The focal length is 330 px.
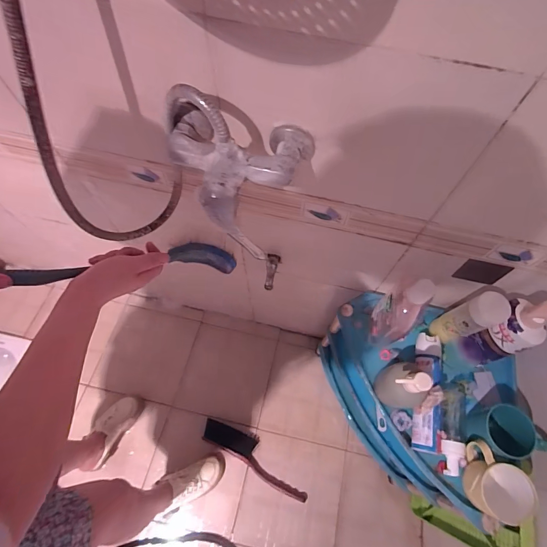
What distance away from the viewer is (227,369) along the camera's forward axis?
1235mm

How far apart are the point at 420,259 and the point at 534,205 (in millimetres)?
236

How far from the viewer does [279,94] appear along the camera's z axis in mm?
386

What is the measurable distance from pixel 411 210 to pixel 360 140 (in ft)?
0.49

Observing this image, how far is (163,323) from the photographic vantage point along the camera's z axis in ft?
4.27

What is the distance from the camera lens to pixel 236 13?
314mm

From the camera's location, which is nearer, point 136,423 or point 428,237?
point 428,237

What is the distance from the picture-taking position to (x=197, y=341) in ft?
4.17

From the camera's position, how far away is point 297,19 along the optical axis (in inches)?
11.98

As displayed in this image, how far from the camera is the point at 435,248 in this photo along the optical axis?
57.6cm

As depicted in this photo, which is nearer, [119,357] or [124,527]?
[124,527]

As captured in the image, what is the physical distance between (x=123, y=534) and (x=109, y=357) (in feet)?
2.12

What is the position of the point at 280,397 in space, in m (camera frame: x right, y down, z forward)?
(0.026, 0.427, 1.184)

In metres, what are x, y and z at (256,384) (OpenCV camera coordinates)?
(-0.057, 0.391, 1.209)

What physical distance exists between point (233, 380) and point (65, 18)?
108.0 cm

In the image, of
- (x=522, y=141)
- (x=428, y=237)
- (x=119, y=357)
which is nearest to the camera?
(x=522, y=141)

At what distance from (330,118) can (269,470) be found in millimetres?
1074

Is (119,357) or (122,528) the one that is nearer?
(122,528)

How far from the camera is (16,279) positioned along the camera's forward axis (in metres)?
0.41

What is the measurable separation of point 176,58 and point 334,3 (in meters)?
0.20

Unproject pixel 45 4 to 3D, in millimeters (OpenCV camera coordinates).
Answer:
(-246, -291, 357)

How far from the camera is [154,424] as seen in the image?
1157mm

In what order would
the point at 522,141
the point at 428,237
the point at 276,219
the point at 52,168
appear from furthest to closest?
the point at 276,219, the point at 428,237, the point at 52,168, the point at 522,141
